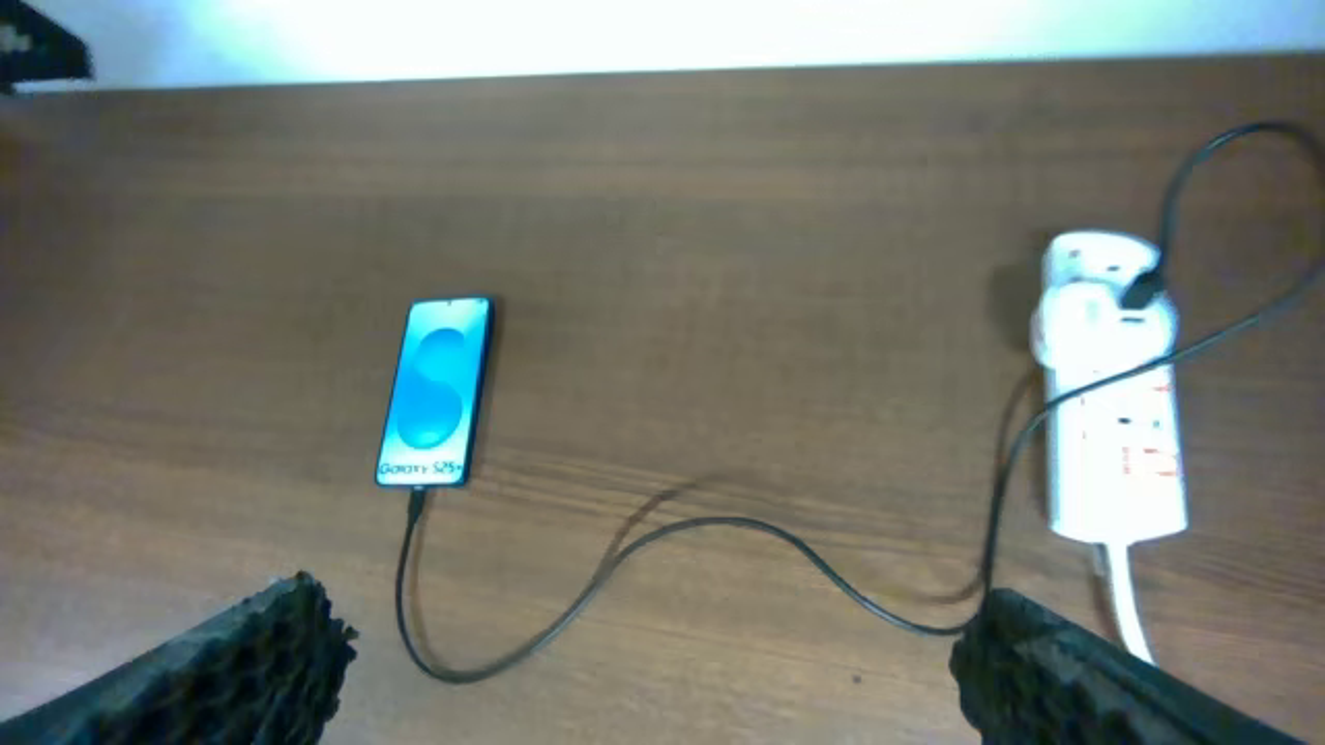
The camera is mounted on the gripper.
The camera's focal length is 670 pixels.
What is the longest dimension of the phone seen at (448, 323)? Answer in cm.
15.5 centimetres

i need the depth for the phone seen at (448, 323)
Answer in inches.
21.8 inches

